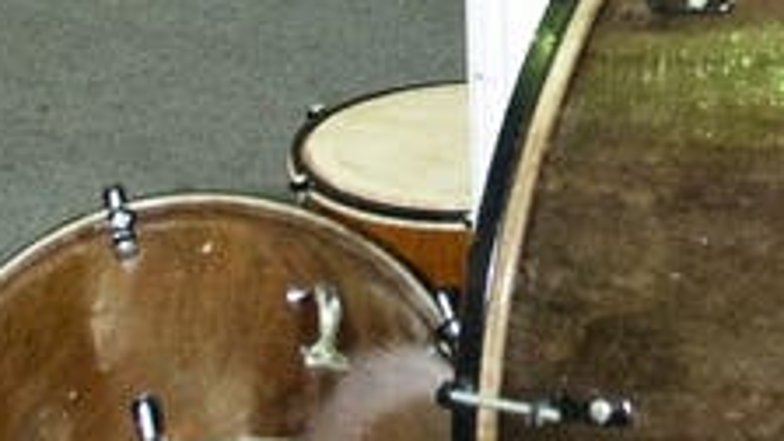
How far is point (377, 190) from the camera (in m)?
2.529
